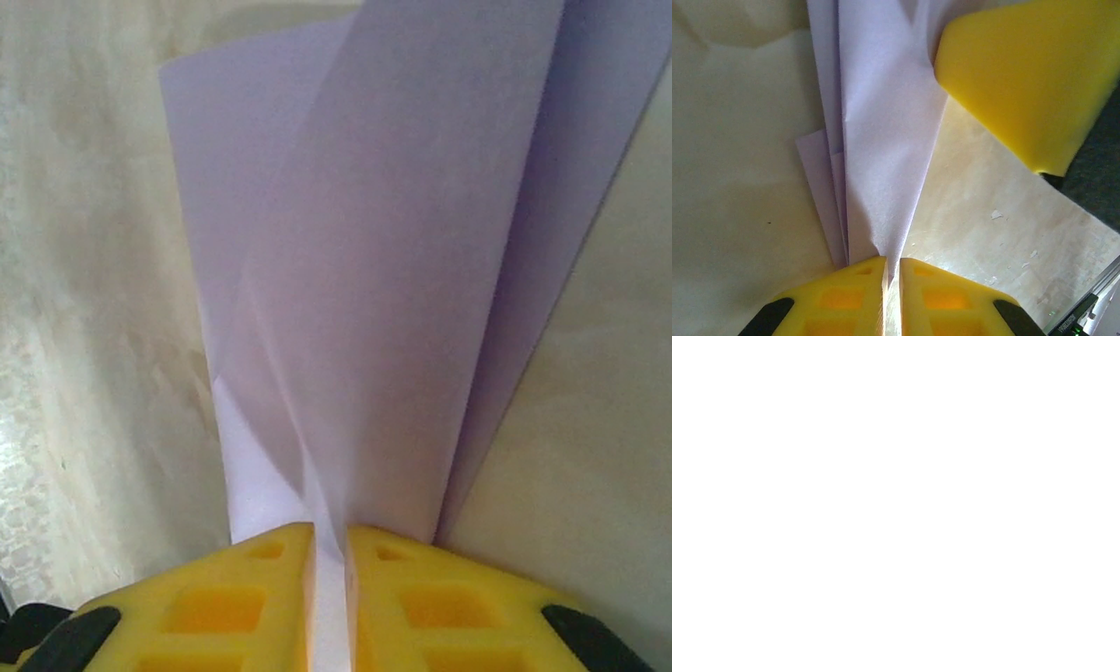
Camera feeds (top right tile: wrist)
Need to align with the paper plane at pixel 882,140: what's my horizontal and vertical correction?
Left by 0 centimeters and up by 5 centimeters

